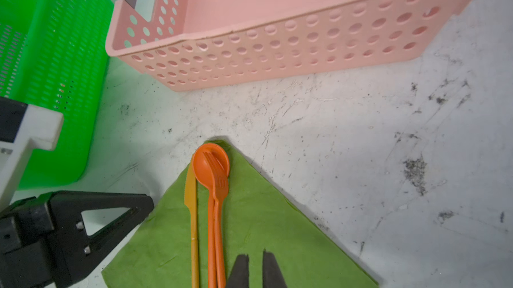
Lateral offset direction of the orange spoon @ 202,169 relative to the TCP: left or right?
left
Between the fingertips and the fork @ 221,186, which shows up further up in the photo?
the fork @ 221,186
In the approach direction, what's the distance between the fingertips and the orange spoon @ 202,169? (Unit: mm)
~109 mm
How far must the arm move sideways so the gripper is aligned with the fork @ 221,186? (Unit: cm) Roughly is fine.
left by 3 cm
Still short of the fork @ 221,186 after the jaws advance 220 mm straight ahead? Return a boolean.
false
